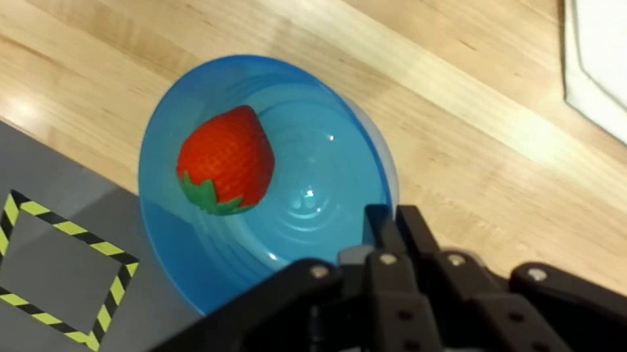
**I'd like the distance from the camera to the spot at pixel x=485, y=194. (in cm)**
about 34.3 centimeters

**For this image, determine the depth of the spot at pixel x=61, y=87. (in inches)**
about 14.3 inches

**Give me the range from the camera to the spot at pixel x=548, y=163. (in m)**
about 0.329 meters

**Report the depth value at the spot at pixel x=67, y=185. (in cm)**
about 159.3 centimeters

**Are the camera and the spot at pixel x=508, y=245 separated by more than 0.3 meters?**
yes

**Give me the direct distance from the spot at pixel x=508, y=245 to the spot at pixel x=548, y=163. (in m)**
about 0.066 meters

